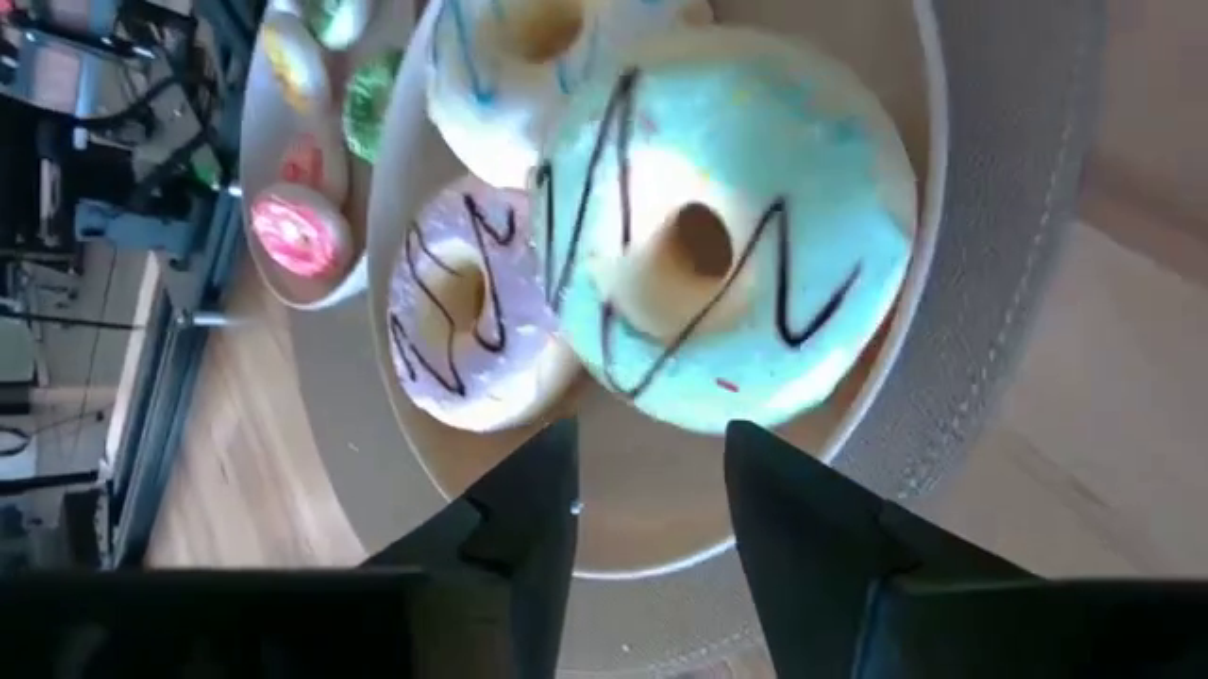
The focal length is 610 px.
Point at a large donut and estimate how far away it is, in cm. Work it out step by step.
Pixel: (718, 246)
Edges: (632, 399), (807, 48)
Apparent span = √((807 - 632)² + (399 - 48)²) = 392 px
Real span ≈ 8.5 cm
Depth = focal length × real span / apparent span = 610 × 8.5 / 392 = 13.2 cm
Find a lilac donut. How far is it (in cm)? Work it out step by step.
Pixel: (463, 310)
Edges: (434, 197), (507, 430)
Apparent span = √((507 - 434)² + (430 - 197)²) = 244 px
Real span ≈ 8.2 cm
Depth = focal length × real span / apparent span = 610 × 8.2 / 244 = 20.5 cm
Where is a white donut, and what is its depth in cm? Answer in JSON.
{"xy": [504, 46], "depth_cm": 16.5}
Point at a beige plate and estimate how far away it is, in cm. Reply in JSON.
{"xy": [652, 495], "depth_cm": 18.5}
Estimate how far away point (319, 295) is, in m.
0.317
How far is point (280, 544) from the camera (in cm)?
38.5
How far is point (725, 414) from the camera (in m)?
0.134
